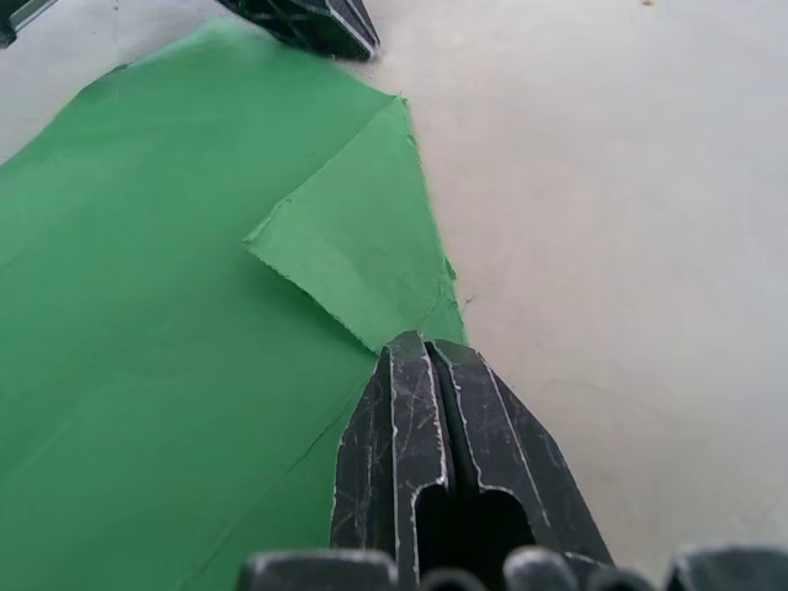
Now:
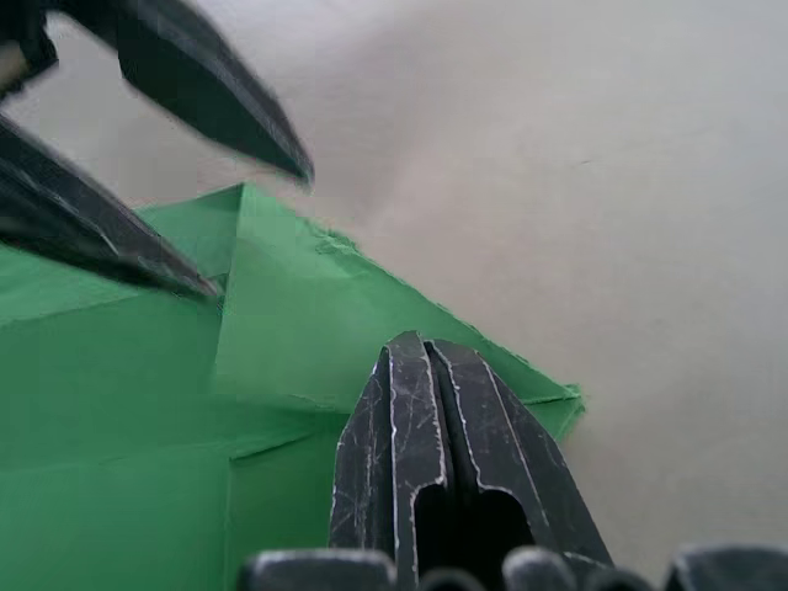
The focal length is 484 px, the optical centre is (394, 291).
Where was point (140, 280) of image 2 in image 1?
moved
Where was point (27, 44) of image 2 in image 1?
out of view
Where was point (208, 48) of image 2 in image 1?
out of view
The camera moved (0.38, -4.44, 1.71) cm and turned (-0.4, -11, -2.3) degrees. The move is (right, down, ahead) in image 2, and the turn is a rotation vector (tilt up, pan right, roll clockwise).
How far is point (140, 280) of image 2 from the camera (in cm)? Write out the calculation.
In image 1: it moved, so can't triangulate
Depth by eye ≈ 9.9 cm
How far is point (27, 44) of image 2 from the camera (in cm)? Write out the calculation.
In image 1: out of view, so can't triangulate
Depth by eye ≈ 10.9 cm
